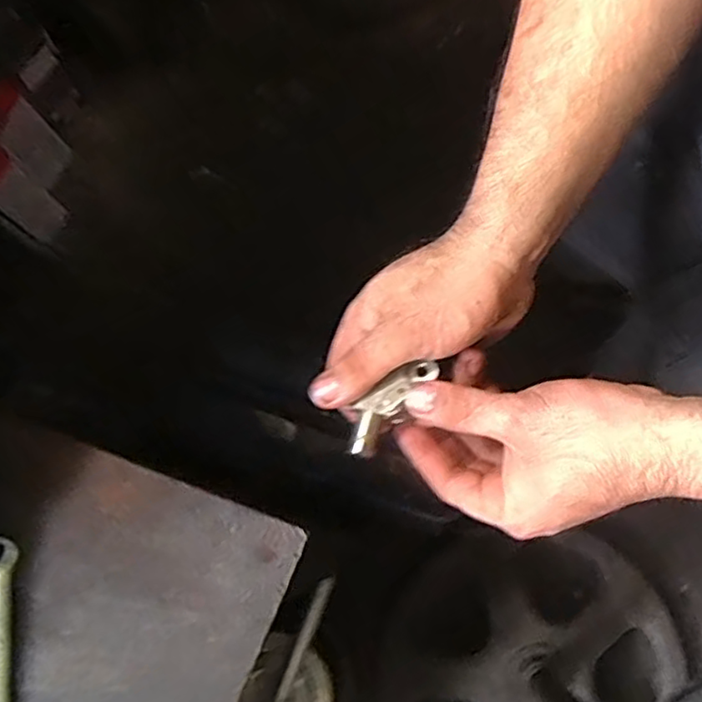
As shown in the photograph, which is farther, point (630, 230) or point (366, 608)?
point (366, 608)

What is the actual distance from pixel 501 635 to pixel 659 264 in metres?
0.728

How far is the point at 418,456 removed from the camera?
1.127 ft

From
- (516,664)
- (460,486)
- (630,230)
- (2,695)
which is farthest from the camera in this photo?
(516,664)

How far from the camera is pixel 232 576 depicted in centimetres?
36.8

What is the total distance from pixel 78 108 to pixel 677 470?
1348 mm

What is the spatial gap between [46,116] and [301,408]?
2.406ft

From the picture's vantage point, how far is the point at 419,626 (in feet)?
3.631

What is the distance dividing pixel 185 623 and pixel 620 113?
1.129ft

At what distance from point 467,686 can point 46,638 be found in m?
0.768

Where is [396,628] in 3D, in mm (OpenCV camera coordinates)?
(80, 477, 1111)

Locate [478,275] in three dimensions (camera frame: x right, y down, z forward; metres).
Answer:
(0.062, -0.036, 0.309)

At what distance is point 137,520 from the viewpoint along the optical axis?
1.251ft

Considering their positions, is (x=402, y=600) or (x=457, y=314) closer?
(x=457, y=314)

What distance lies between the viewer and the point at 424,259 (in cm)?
31.8

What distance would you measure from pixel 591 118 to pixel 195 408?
3.053 ft

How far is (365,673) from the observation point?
1066 mm

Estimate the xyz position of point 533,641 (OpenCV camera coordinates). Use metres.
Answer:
(0.282, 0.447, 0.977)

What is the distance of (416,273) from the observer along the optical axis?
316 millimetres

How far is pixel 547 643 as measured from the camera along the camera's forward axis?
966 mm

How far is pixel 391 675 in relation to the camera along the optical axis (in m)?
1.050

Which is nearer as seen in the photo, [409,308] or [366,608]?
[409,308]

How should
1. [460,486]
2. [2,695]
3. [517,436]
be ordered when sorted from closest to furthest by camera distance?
[517,436], [460,486], [2,695]
